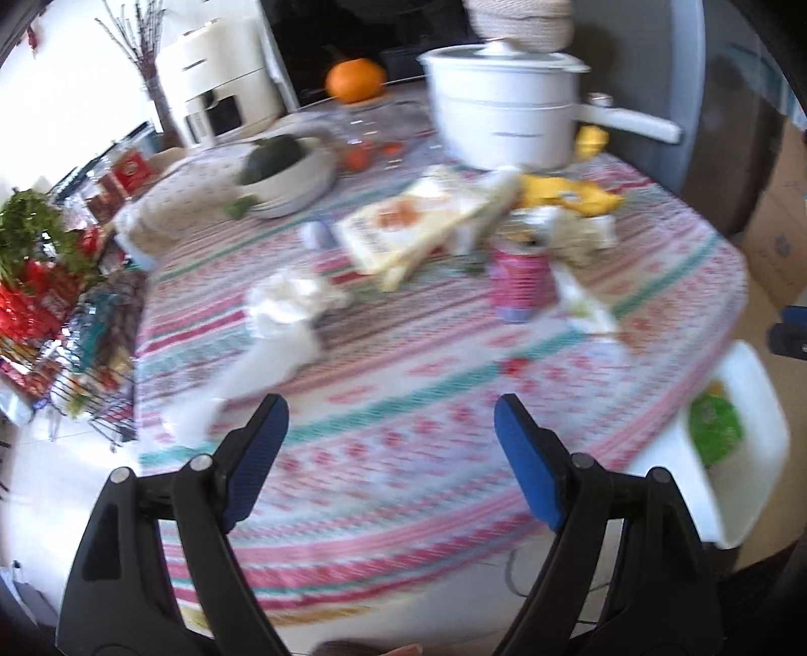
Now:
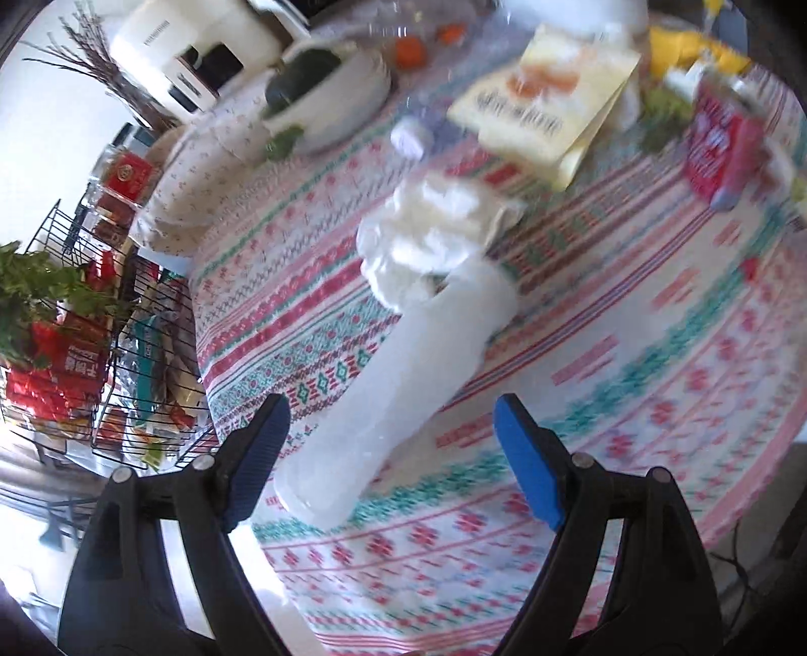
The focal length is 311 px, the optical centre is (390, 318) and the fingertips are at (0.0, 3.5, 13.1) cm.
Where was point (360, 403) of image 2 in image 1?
[217, 383]
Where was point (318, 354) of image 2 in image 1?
[215, 354]
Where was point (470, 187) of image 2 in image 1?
[318, 281]
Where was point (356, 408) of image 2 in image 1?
[214, 385]
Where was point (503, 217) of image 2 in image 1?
[334, 301]
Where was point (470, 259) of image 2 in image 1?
[301, 321]
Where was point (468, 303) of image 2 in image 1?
[289, 343]
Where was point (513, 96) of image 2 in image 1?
[373, 224]
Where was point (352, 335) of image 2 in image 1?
[238, 348]
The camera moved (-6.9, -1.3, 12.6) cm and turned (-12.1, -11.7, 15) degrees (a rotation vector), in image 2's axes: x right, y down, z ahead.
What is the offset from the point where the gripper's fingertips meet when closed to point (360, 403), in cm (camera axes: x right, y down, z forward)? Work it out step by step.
Same point in image 1: (217, 383)
Lens distortion: too large to triangulate
Depth ≈ 14.1 cm
Right of the camera ≈ -1.4 cm
Down from the camera ≈ 4.0 cm
From the fingertips = (right, down, depth) - fingertips = (-1.4, 4.0, 14.1) - (0.0, 3.5, 13.1) = (-1.4, 0.5, 1.0) cm
Between the fingers? maybe
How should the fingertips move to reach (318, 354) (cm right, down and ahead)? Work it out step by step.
Same point in image 1: (215, 354)
Lens distortion: too large to triangulate
Depth ≈ 21.5 cm
Right of the camera ≈ -5.1 cm
Down from the camera ≈ 2.6 cm
From the fingertips = (right, down, depth) - fingertips = (-5.1, 2.6, 21.5) - (0.0, 3.5, 13.1) = (-5.1, -0.9, 8.4) cm
Between the fingers? no
